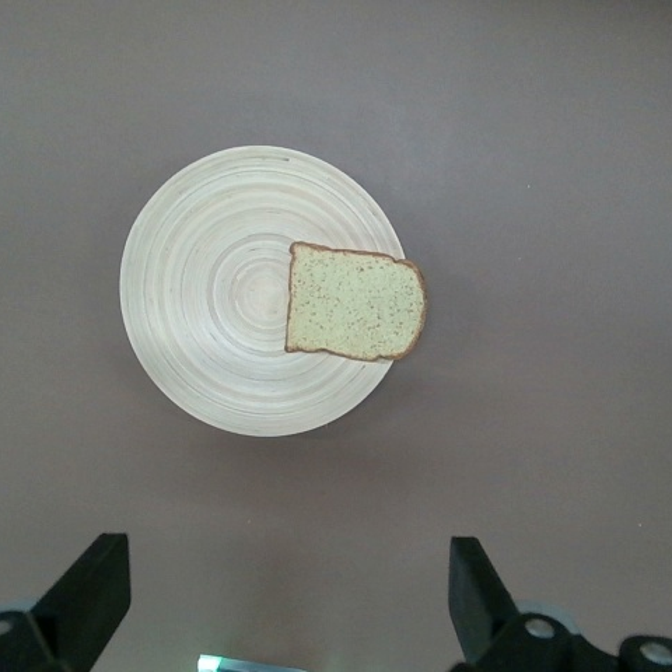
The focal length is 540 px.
The bread near x=357, y=307 is located 39.8 cm from the end effector's fingertips.
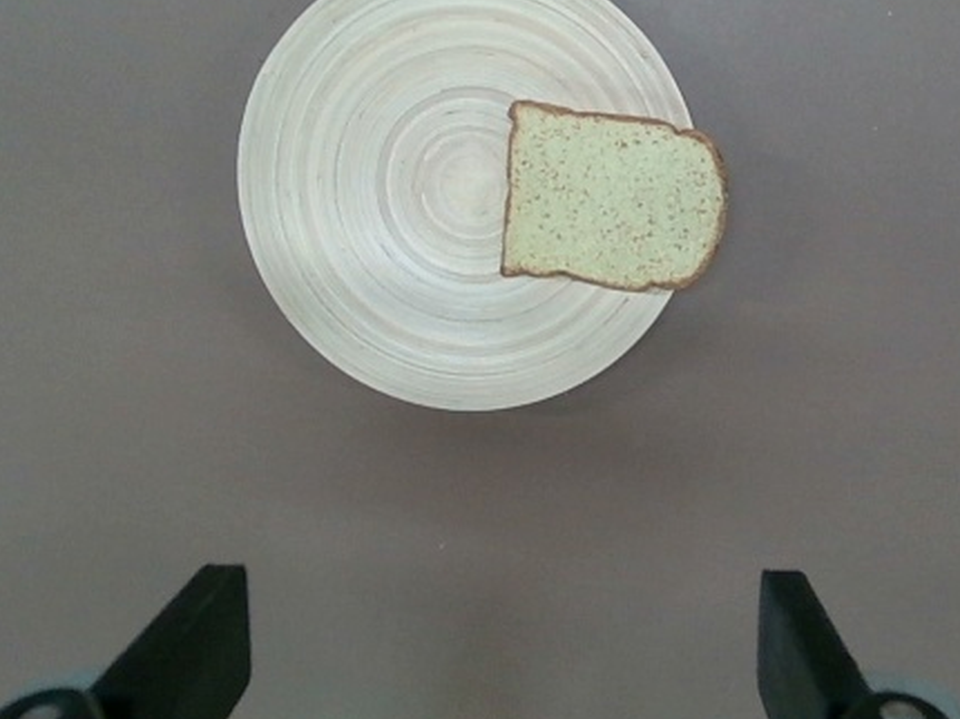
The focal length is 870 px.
The bread near x=612, y=195 is located 39.9 cm from the end effector's fingertips.
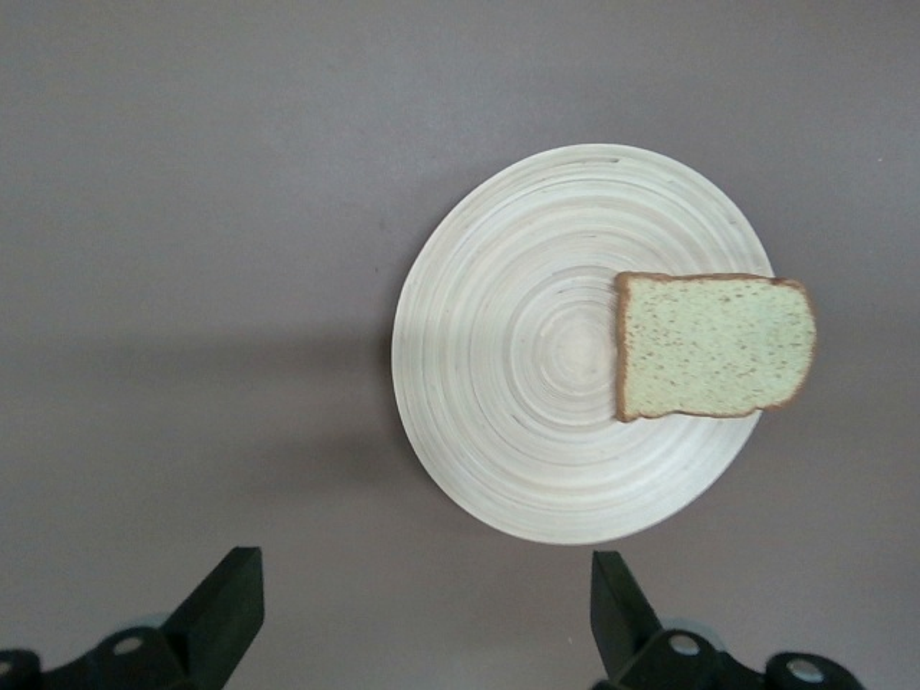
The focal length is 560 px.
The bread is located 32.7 cm from the end effector's fingertips.
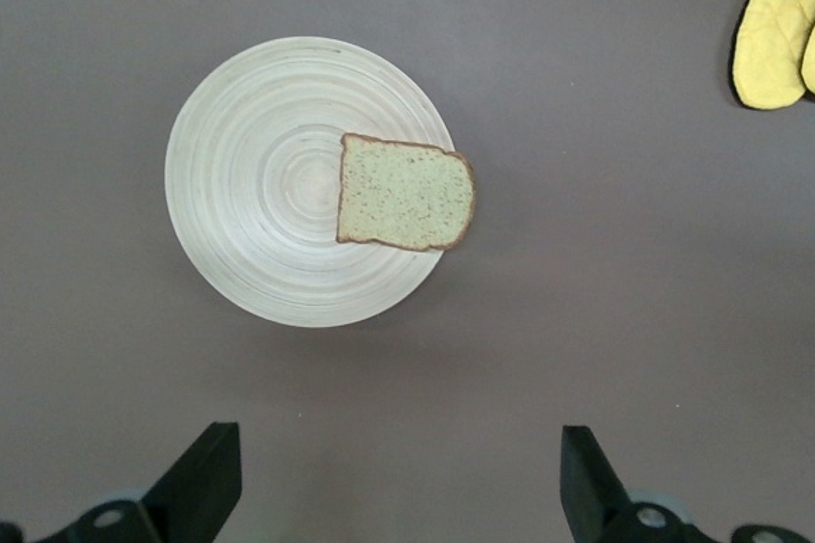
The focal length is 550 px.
The bread is located 40.7 cm from the end effector's fingertips.
